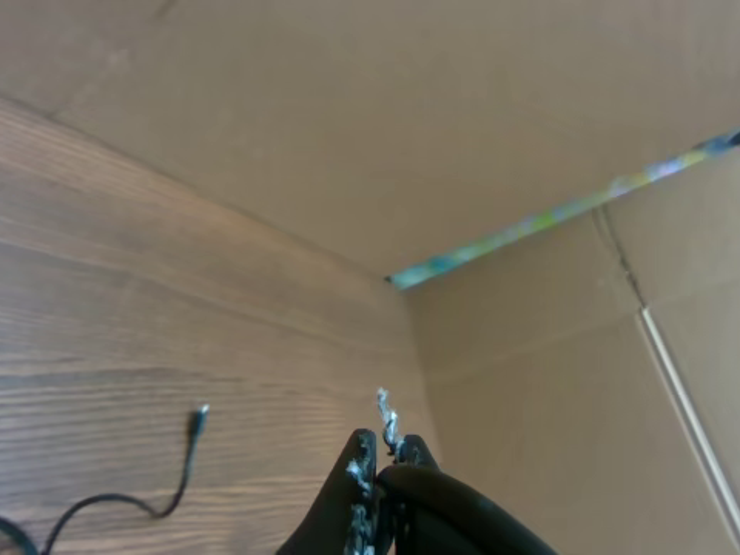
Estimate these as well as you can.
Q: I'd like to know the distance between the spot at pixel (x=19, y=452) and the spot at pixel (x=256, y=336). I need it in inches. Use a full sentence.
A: The Euclidean distance from the spot at pixel (x=19, y=452) to the spot at pixel (x=256, y=336) measures 11.9 in.
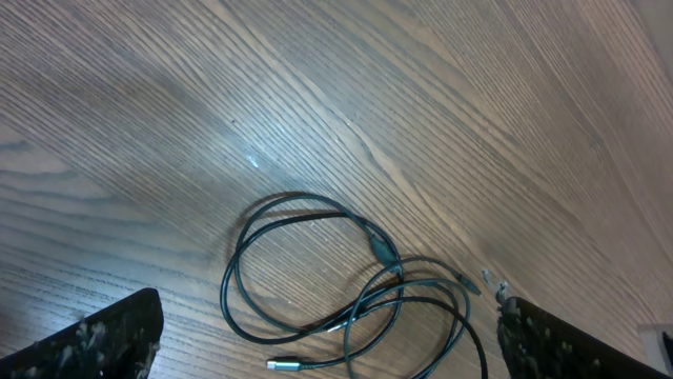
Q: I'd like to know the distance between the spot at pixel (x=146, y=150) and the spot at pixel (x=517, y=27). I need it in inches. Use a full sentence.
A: The Euclidean distance from the spot at pixel (x=146, y=150) to the spot at pixel (x=517, y=27) measures 15.1 in.
